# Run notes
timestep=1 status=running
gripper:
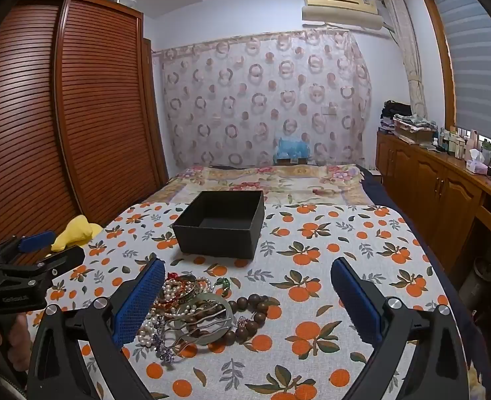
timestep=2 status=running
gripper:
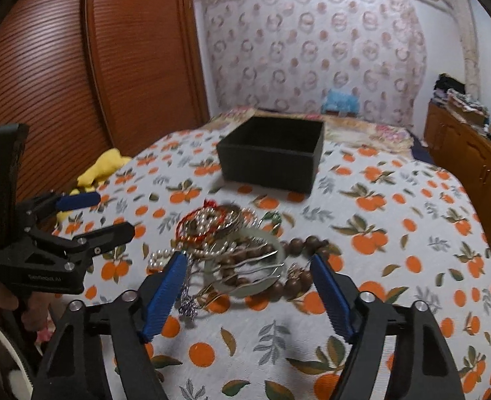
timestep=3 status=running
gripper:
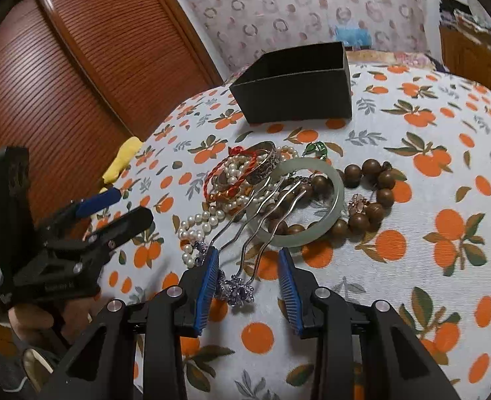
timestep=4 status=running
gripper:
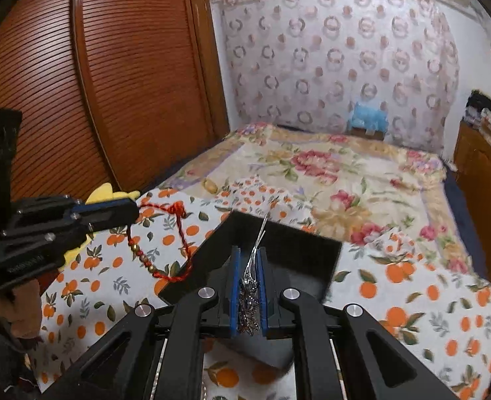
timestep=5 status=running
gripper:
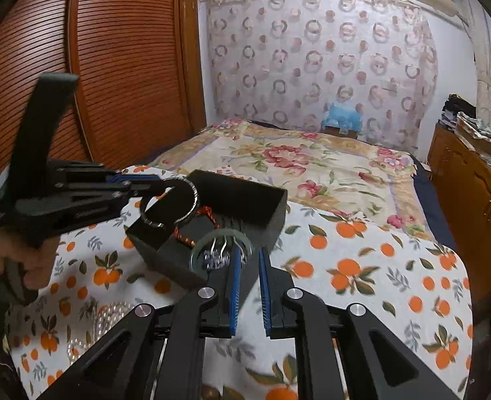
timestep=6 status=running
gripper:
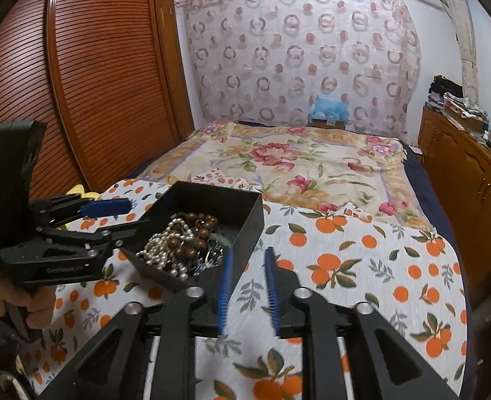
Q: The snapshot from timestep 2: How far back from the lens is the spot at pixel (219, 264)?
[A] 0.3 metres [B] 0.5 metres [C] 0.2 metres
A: C
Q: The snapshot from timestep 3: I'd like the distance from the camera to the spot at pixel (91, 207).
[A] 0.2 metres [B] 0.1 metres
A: A
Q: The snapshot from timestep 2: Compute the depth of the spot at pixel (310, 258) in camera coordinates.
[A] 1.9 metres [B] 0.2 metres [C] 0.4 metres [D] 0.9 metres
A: B
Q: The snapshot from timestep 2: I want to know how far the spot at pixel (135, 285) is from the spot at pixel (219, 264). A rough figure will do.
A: 0.1 metres
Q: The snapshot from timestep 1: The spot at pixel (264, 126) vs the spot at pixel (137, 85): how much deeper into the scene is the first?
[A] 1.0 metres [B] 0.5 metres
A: A
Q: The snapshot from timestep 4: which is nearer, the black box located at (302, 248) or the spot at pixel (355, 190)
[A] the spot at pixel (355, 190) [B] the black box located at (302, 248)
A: B
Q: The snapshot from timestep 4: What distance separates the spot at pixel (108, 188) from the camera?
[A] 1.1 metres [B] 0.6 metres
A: B
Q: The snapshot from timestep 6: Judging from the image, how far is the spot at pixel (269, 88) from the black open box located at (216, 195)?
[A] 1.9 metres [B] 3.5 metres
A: A
